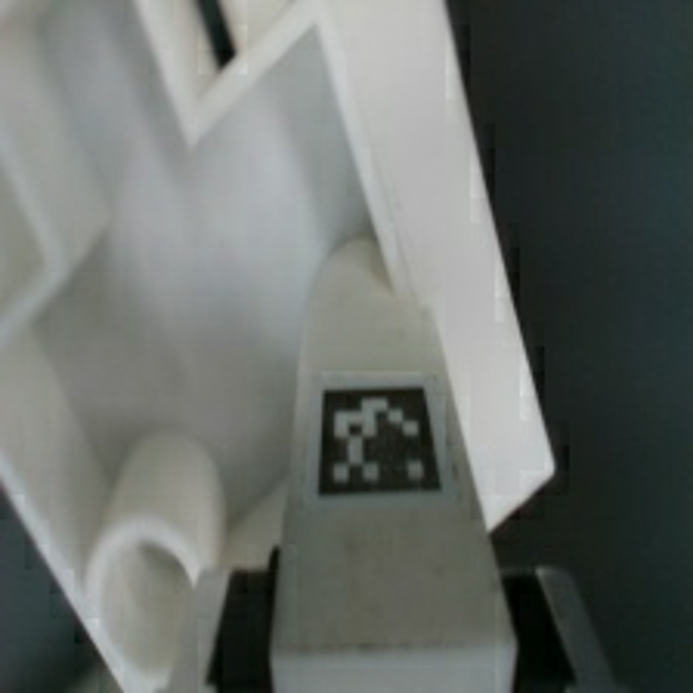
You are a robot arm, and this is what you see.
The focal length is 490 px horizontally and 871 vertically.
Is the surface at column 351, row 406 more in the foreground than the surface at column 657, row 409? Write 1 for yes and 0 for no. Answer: 1
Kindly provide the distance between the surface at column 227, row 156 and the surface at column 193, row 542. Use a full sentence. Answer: Taking depth into account, the surface at column 227, row 156 and the surface at column 193, row 542 are 2.4 in apart.
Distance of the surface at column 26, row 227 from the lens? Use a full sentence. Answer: The distance from the camera to the surface at column 26, row 227 is 4.8 in.
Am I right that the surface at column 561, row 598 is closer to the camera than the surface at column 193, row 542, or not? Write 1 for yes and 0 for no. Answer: 1
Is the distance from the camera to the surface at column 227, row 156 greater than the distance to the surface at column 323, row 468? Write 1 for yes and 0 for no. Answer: 1
